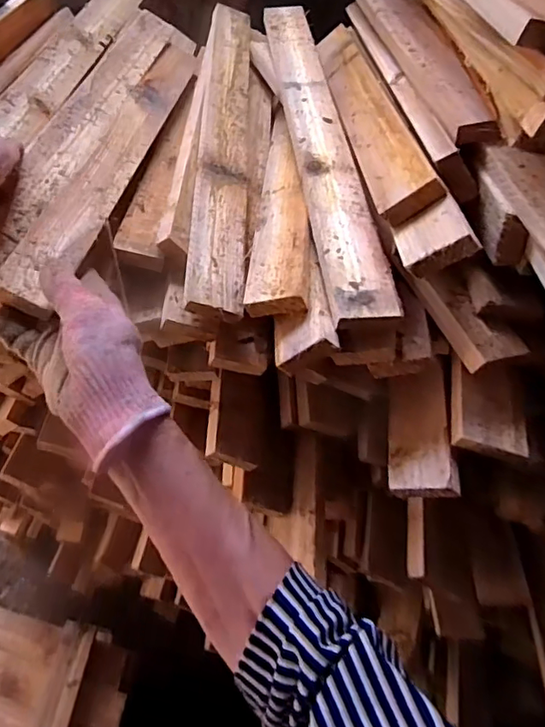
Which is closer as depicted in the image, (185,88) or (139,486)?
(139,486)

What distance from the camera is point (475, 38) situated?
15.83 inches

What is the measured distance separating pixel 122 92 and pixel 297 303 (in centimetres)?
34.8

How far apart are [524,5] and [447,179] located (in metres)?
0.13

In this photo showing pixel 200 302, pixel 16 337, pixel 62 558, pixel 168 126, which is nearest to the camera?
pixel 16 337

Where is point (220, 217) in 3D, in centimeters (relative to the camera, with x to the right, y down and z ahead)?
(-5.3, -14.4, 48.6)

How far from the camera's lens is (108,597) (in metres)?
1.13

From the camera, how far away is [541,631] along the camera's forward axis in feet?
2.55

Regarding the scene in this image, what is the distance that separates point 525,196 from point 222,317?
0.25 meters

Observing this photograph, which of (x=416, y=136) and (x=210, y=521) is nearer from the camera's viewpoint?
(x=210, y=521)

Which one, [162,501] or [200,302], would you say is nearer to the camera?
[162,501]

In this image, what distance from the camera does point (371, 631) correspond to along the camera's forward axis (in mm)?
354

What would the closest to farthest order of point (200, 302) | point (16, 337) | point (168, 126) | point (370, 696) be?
1. point (370, 696)
2. point (16, 337)
3. point (200, 302)
4. point (168, 126)

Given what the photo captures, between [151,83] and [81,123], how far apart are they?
141 mm

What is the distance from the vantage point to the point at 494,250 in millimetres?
438

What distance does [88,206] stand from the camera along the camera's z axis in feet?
1.46

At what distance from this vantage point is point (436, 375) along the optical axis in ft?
1.69

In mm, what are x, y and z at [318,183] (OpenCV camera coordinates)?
(42, -177, 490)

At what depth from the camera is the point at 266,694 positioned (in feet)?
1.17

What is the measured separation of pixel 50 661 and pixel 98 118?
88.0 centimetres

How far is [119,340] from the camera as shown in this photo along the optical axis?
346 mm

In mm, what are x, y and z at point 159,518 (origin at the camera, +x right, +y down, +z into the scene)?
(-75, 92, 353)

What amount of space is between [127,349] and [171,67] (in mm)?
468
